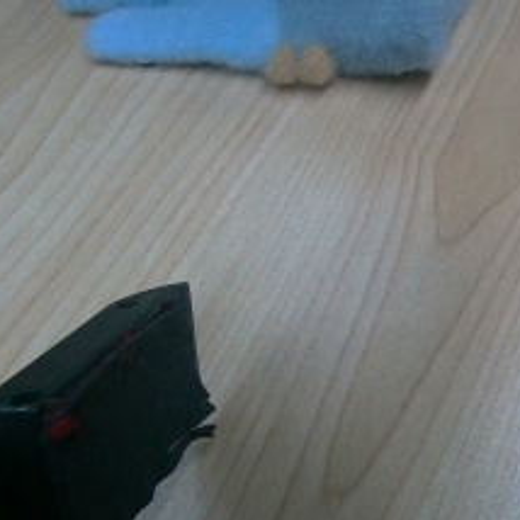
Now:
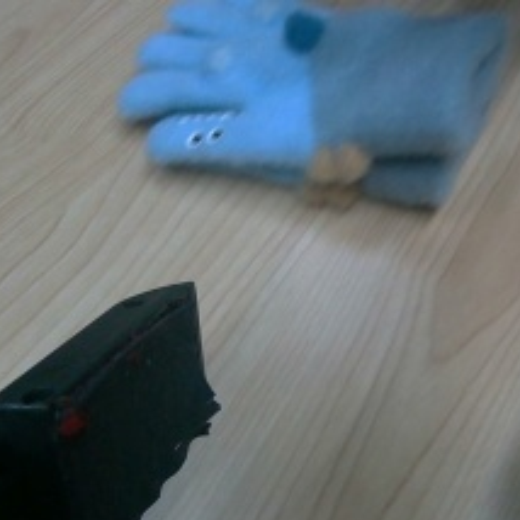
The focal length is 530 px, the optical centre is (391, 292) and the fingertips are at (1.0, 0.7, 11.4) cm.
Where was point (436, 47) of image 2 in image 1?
out of view
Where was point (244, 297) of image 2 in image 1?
[210, 194]
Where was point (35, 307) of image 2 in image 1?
out of view
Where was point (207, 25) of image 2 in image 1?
out of view
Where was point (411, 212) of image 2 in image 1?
[401, 84]
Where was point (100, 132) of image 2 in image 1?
[26, 32]
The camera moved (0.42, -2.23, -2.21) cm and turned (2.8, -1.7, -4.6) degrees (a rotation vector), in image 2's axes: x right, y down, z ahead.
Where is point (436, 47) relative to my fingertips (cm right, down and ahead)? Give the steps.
In image 1: out of view, so can't triangulate
Depth by eye ~ 14.9 cm
Right of the camera = (x - centre x) * depth / focal length = (436 - 391) * 14.9 / 530 = 1.3 cm
Down from the camera = (y - centre y) * depth / focal length = (47 - 292) * 14.9 / 530 = -6.9 cm
Offset = (right, down, depth) - fingertips = (1.3, -6.9, 14.9) - (1.0, 0.7, 11.4) = (0.3, -7.6, 3.5) cm
Would the fingertips close on that exact spot? no
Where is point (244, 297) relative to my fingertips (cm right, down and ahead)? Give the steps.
In image 1: (210, 194)
Lens distortion: small
Without the rotation = (210, 194) rotated by (-2.8, 1.7, 4.6) degrees = (236, 208)
Shift in y = 208 - 297 = -89 px
Pixels from centre = 208 - 292 = -84 px
Depth = (focal length * move down - pixels from centre * move ahead) / shift = (530 * (-2.23) - (-84) * (-2.21)) / (-89) = (-1181.9 - 185.64) / (-89) = -1367.54 / (-89) = 15.4 cm
Right of the camera = (x - centre x) * depth / focal length = (244 - 391) * 15.4 / 530 = -4.3 cm
Down from the camera = (y - centre y) * depth / focal length = (297 - 292) * 15.4 / 530 = 0.1 cm
Offset = (right, down, depth) - fingertips = (-4.3, 0.1, 15.4) - (1.0, 0.7, 11.4) = (-5.3, -0.6, 4.0) cm
Would the fingertips close on that exact spot? no
